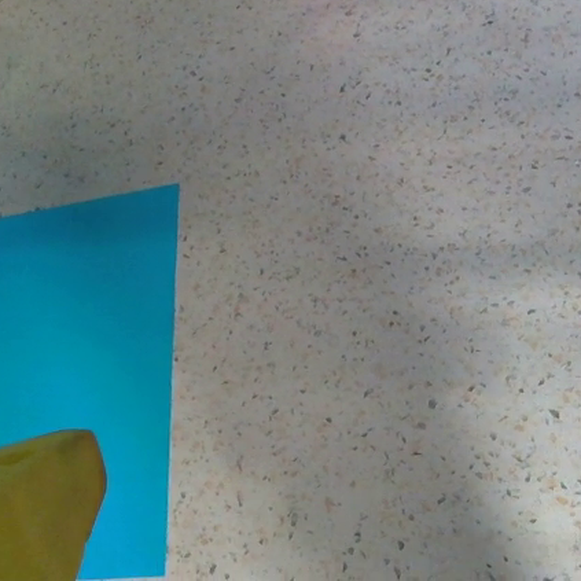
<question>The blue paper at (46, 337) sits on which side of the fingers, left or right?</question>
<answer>left</answer>
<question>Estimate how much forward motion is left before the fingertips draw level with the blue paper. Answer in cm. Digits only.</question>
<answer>17.1</answer>
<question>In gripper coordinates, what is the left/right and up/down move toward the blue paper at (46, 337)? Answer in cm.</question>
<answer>17.1 left; 9.4 down</answer>
